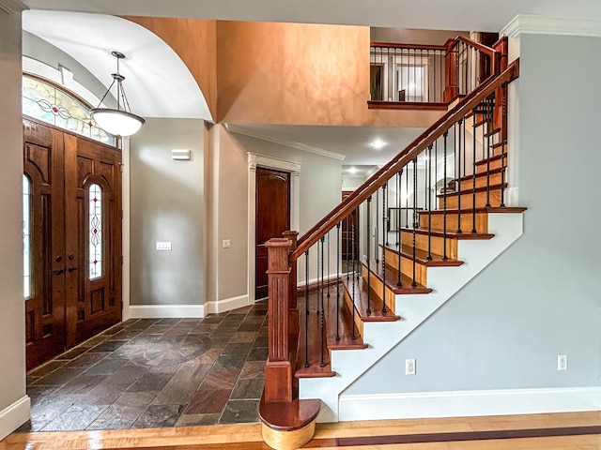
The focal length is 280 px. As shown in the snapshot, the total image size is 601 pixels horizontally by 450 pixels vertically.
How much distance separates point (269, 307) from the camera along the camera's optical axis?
1.91 m

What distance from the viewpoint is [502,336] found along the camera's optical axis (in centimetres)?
205

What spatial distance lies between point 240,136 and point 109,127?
1.86 m

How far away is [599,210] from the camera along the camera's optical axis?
2062mm

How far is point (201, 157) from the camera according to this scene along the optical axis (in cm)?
390

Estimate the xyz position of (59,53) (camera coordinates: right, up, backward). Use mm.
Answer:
(-2430, 1729, -2857)

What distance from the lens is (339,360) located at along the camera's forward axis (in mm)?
1956

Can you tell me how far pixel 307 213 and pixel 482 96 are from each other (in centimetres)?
375

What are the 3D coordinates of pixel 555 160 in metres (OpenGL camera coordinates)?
(1.84, 0.46, -2.04)

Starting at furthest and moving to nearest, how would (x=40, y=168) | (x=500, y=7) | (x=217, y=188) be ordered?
1. (x=217, y=188)
2. (x=40, y=168)
3. (x=500, y=7)

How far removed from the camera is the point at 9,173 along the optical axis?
1.87 meters

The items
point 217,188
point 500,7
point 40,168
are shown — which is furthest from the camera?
point 217,188

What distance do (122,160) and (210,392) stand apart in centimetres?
314

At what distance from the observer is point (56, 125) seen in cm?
285

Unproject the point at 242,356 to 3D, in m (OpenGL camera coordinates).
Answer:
(-0.58, -1.32, -2.82)

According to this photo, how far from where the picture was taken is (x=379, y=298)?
2418 millimetres

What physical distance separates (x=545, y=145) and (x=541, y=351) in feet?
4.90

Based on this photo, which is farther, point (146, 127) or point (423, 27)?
point (146, 127)

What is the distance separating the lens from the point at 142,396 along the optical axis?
7.25 feet

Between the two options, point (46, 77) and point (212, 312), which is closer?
point (46, 77)

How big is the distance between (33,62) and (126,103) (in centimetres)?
108

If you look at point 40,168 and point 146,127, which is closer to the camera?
point 40,168

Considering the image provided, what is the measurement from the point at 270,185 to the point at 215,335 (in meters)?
2.59
